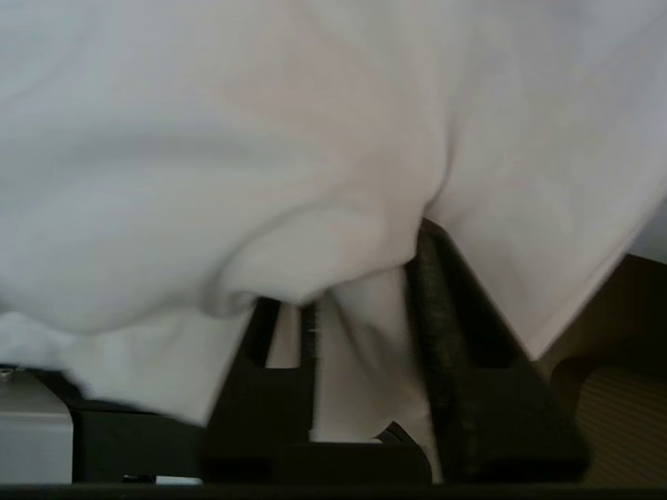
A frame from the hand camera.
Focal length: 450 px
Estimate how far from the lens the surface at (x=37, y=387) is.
About 29.0 cm

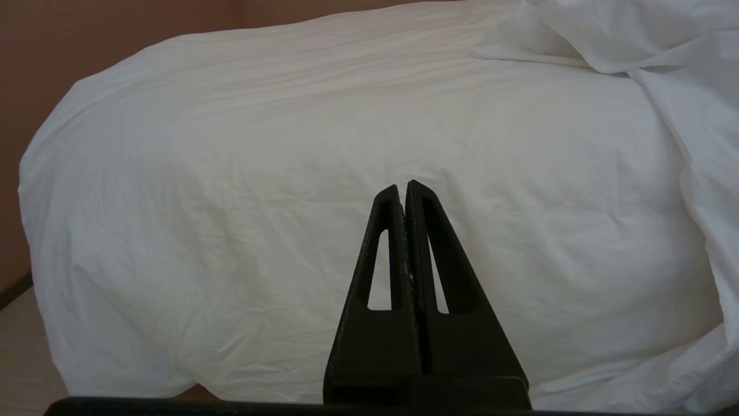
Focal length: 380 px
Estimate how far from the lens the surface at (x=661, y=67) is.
About 45.2 cm

